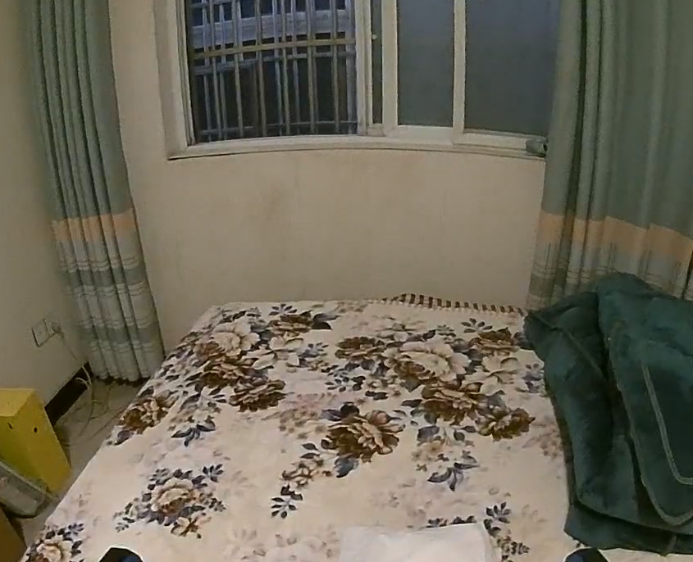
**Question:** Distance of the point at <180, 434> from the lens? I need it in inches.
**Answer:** 40 in

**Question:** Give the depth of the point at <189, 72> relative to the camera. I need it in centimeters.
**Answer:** 174 cm

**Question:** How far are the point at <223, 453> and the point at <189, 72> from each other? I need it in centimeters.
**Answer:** 144 cm

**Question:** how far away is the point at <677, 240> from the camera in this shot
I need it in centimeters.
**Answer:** 141 cm

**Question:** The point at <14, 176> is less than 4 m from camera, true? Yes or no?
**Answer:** yes

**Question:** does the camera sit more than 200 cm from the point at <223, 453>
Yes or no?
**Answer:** no

